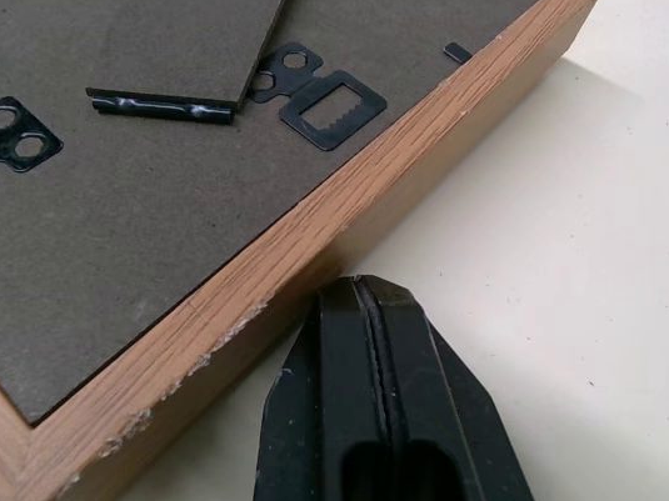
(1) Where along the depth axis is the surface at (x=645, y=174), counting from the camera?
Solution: That's 0.137m.
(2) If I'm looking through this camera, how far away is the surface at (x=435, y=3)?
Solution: Maybe 0.124m.
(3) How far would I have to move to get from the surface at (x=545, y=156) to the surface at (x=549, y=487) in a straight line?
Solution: Best guess: 0.085m.
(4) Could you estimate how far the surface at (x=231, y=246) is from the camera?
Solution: Roughly 0.081m.
